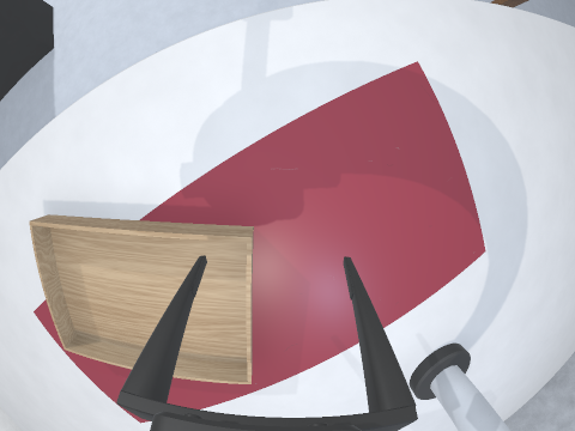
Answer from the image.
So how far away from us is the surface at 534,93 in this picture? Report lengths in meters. 0.20
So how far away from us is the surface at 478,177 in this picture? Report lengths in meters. 0.21
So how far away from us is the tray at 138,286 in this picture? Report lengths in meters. 0.20
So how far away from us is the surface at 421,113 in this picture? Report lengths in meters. 0.19
